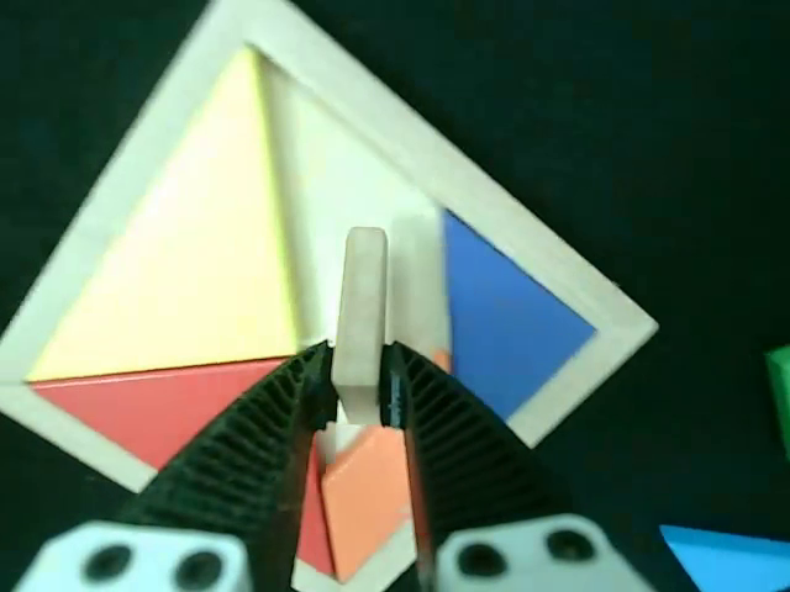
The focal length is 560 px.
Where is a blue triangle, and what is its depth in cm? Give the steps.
Location: (514, 333)
Edges: (451, 351), (521, 271)
Span in the image = sqrt((521 - 451)**2 + (351 - 271)**2) = 106 px
Physical span ~ 2.7 cm
Depth = focal length * physical span / span in the image = 560 * 2.7 / 106 = 14.3 cm
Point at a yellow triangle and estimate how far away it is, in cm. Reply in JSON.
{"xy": [190, 289], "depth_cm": 13.8}
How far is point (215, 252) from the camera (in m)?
0.135
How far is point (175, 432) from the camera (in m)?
0.149
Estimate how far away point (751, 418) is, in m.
0.152
